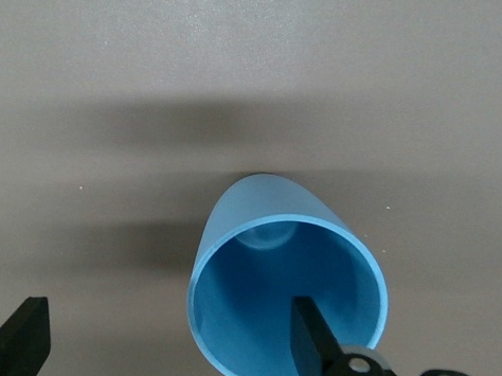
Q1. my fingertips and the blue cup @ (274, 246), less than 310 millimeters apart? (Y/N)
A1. Y

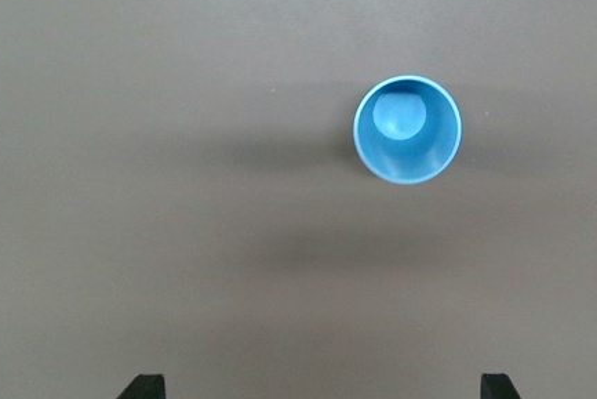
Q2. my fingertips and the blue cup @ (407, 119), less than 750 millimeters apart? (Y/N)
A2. Y

